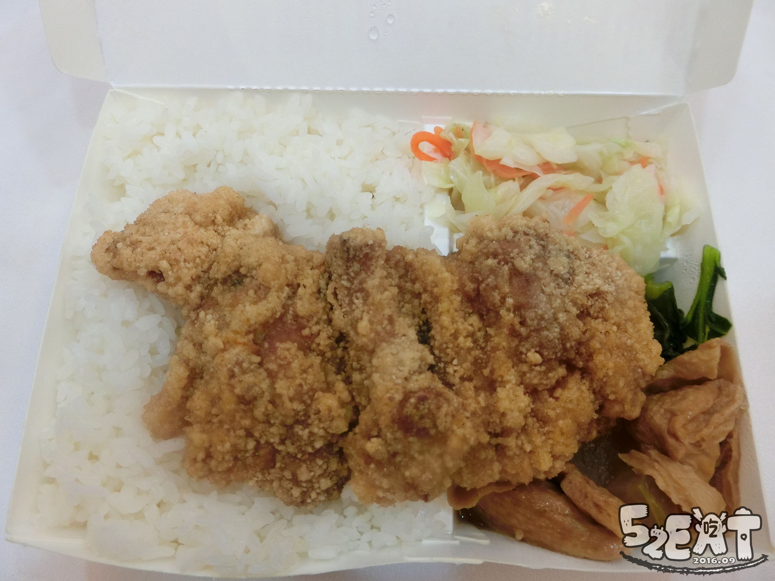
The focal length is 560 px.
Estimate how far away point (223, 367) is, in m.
0.159
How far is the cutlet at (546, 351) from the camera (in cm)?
17.0
